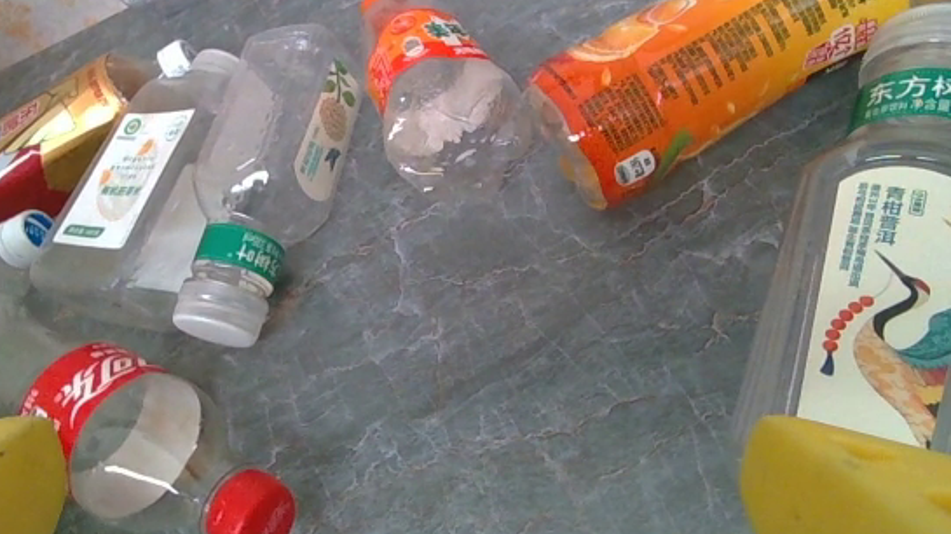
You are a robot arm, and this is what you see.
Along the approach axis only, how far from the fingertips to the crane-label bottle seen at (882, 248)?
8.2 cm
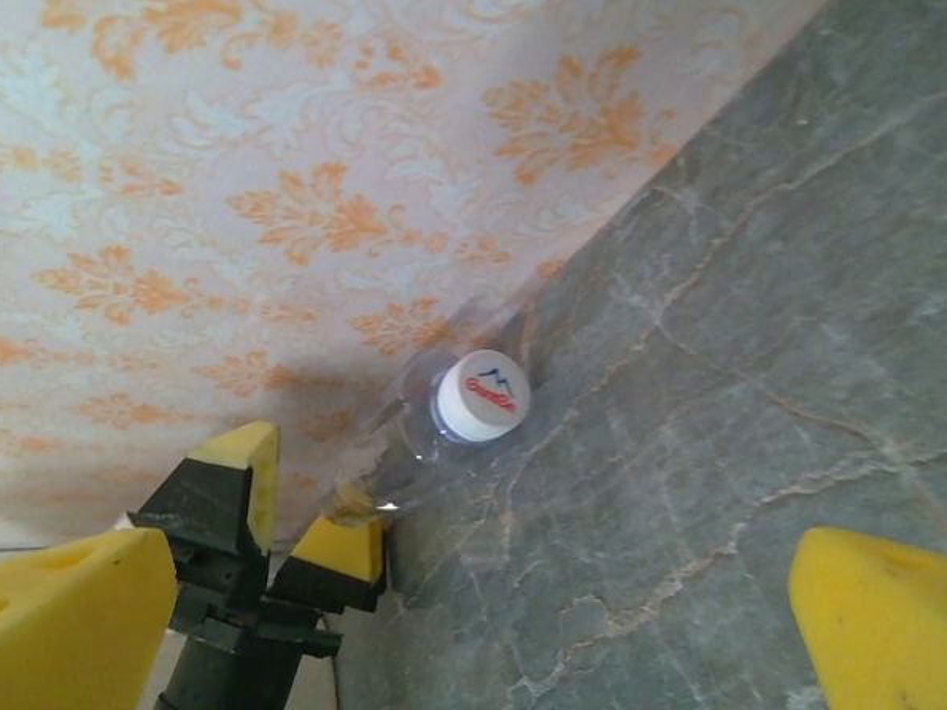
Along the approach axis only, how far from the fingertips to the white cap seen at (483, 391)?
12.5 cm
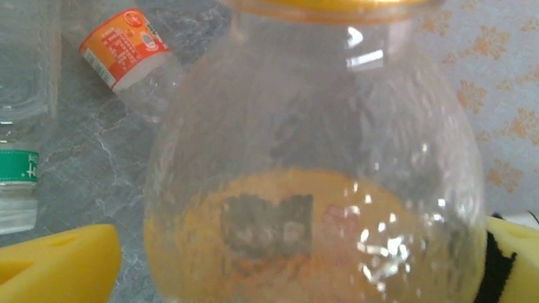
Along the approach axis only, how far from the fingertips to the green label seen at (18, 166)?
9.8 cm
